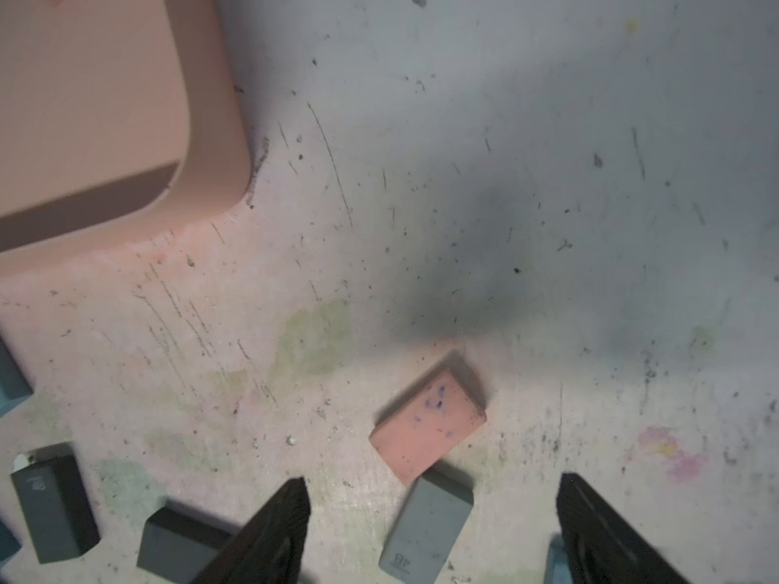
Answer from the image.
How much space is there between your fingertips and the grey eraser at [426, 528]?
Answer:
2.5 in
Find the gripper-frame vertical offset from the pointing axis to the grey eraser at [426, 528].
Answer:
down by 2.3 in
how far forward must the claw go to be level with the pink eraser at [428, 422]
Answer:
1.5 in
